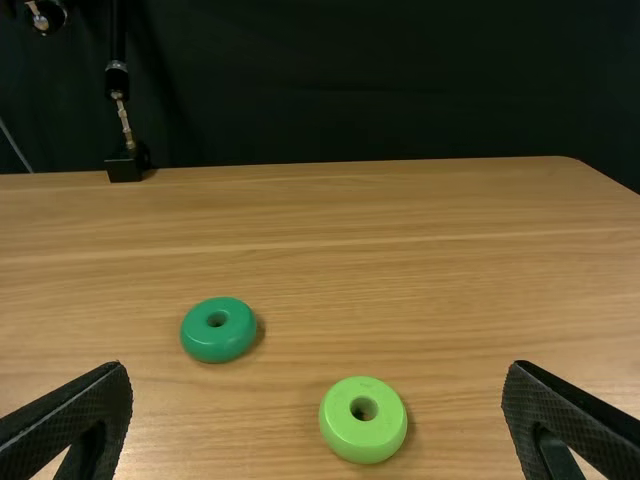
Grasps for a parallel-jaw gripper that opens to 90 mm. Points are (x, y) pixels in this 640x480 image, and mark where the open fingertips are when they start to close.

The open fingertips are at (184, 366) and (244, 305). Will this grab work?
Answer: Yes

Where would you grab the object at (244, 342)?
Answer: [[168, 348], [268, 323]]

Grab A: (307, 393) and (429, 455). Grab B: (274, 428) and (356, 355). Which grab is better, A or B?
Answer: A

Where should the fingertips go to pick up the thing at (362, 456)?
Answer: [[303, 416], [422, 436]]

